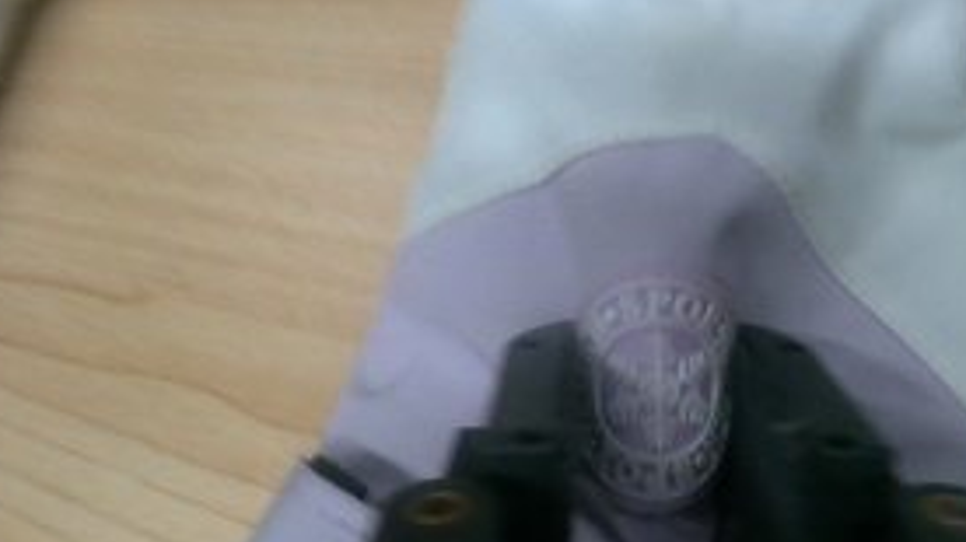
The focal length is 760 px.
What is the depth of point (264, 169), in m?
0.169
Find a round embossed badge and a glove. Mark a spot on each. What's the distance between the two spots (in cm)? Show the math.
Round embossed badge: at (656, 330), depth ≈ 9.6 cm
Glove: at (796, 127), depth ≈ 12.3 cm
Gap in the image plane ≈ 4.3 cm
Depth gap = 12.3 - 9.6 = 2.7 cm
Total distance = sqrt(gap in the image plane^2 + depth gap^2) = sqrt(4.3^2 + 2.7^2) = 5.1 cm
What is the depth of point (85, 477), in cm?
15.7
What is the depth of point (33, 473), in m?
0.160
